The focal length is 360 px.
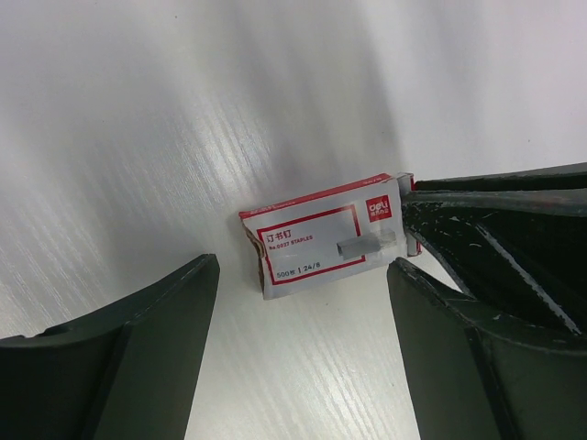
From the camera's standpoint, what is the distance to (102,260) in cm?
13.1

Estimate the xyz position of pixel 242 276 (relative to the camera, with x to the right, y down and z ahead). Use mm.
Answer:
(-25, 25, 159)

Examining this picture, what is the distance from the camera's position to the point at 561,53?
0.257m

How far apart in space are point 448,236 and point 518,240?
26mm

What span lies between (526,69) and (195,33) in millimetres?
221

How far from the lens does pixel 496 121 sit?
0.759 ft

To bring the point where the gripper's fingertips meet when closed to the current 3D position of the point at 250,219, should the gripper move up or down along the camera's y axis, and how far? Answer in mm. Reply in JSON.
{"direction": "up", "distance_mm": 20}

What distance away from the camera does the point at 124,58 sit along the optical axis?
126mm

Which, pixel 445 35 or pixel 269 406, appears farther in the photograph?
pixel 445 35

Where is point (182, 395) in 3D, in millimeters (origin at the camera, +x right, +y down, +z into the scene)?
(-36, 55, 112)

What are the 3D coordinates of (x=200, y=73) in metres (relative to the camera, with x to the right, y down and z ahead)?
(-0.038, -0.057, 0.139)

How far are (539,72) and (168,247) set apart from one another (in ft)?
0.885

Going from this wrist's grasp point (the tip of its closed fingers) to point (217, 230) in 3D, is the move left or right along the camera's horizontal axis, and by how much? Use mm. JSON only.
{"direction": "left", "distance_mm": 35}

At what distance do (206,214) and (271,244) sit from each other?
0.030 m

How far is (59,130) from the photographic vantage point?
0.119 meters

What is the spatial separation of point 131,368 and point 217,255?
0.249 feet

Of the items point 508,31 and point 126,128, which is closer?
point 126,128

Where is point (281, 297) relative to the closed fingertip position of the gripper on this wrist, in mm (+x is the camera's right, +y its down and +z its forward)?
(-9, 17, 21)

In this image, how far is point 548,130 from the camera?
262 millimetres

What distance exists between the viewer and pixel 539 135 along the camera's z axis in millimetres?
257

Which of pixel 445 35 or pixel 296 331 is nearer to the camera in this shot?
pixel 296 331

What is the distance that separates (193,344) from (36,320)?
0.056 metres

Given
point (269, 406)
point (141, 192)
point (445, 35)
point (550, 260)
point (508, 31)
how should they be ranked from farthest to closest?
1. point (508, 31)
2. point (445, 35)
3. point (269, 406)
4. point (141, 192)
5. point (550, 260)

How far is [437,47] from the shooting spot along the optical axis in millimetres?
198

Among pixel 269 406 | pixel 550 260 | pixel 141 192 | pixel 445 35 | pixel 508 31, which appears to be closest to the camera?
pixel 550 260

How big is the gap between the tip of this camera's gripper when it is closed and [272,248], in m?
0.014

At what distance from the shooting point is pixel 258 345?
167 millimetres
